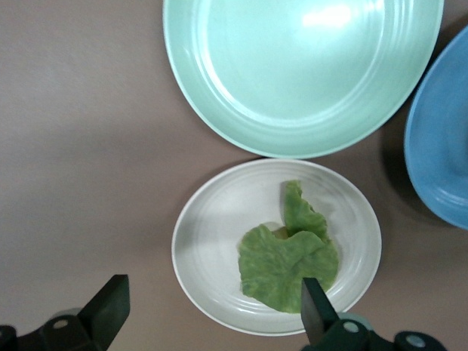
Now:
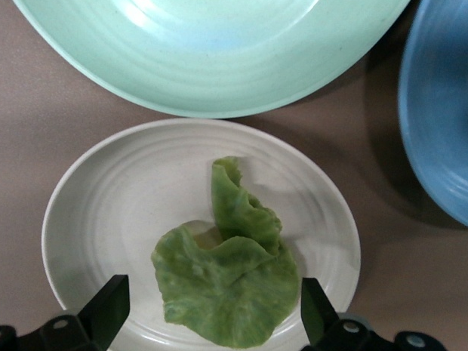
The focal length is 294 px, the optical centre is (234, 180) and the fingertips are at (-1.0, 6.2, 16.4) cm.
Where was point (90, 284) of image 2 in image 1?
[192, 267]
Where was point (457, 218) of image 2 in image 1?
[441, 217]
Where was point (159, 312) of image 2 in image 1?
[237, 288]
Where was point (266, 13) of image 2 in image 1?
[324, 93]
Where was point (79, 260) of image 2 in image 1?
[188, 250]
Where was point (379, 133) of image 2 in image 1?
[391, 163]
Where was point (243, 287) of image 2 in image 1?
[299, 268]
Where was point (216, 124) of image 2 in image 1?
[291, 161]
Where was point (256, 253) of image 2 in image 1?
[314, 242]
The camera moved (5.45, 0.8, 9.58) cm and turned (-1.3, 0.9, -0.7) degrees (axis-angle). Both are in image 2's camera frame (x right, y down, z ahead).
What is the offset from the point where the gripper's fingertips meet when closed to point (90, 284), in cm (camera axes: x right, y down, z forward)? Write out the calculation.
In image 1: (192, 267)
Lens distortion: small
With the camera's turn undone = (192, 267) rotated by (1.3, -0.9, 0.7) degrees = (187, 259)
Parallax in x = 187 - 90 = 97 px
Pixels from centre = 187 - 234 = -47 px
Depth = (focal length * move right - pixels from centre * move ahead) / parallax = (294 * 5.45 - (-47) * 9.58) / 97 = (1602.3 - (-450.26)) / 97 = 2052.56 / 97 = 21.2 cm
Right of the camera ≈ -10.5 cm
Down from the camera ≈ 7.6 cm
Offset = (right, down, depth) - fingertips = (-10.5, 7.6, 21.2) - (-1.0, 6.2, 16.4) = (-9.5, 1.4, 4.8) cm
Between the fingers? no
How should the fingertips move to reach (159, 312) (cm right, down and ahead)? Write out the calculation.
In image 1: (237, 288)
Lens distortion: small
With the camera's turn undone = (237, 288) rotated by (1.3, -0.9, 0.7) degrees = (231, 280)
Parallax in x = 231 - 159 = 72 px
Pixels from centre = 231 - 234 = -3 px
Depth = (focal length * move right - pixels from centre * move ahead) / parallax = (294 * 5.45 - (-3) * 9.58) / 72 = (1602.3 - (-28.74)) / 72 = 1631.04 / 72 = 22.7 cm
Right of the camera ≈ -5.8 cm
Down from the camera ≈ 10.3 cm
Offset = (right, down, depth) - fingertips = (-5.8, 10.3, 22.7) - (-1.0, 6.2, 16.4) = (-4.8, 4.1, 6.3) cm
Between the fingers? no
